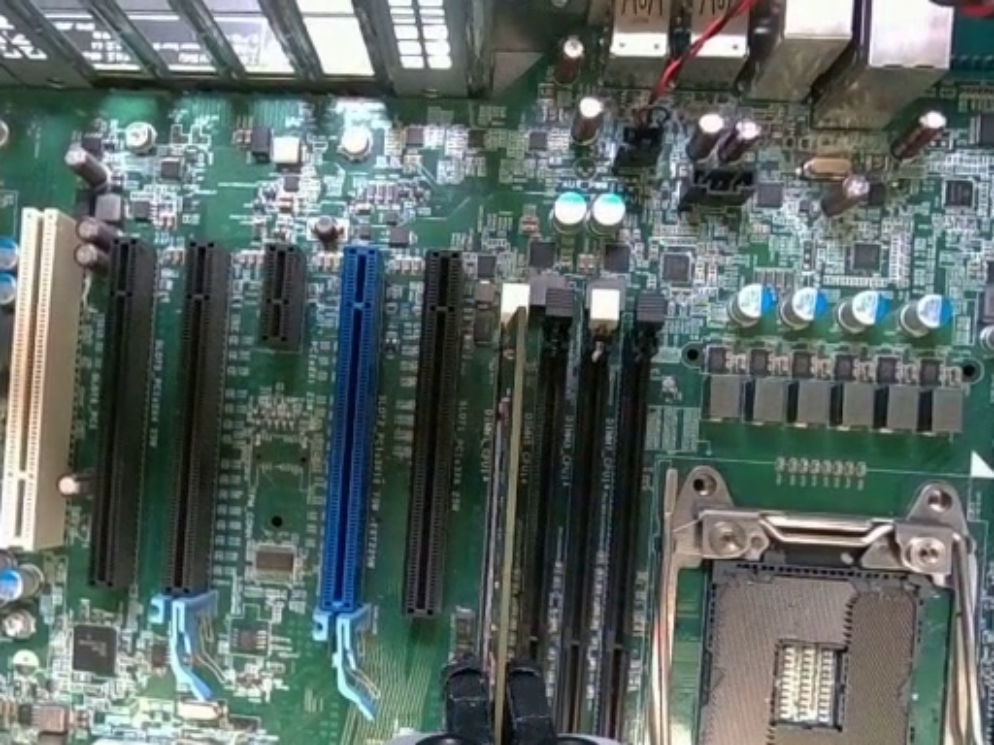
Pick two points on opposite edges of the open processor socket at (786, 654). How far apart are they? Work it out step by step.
Real size ≈ 7.6 cm
Endpoints: (650, 645), (978, 667)
Apparent size = sqrt((978 - 650)^2 + (667 - 645)^2) = 329 px
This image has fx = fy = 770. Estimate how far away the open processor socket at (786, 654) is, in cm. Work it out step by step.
Distance from the camera = focal length * real size / apparent size = 770 * 7.6 / 329 = 17.8 cm
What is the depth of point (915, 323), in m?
0.18
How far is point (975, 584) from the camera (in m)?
0.18
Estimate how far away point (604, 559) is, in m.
0.19
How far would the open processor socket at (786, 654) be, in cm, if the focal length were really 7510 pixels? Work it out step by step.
Distance from the camera = focal length * real size / apparent size = 7510 * 7.6 / 329 = 173.5 cm
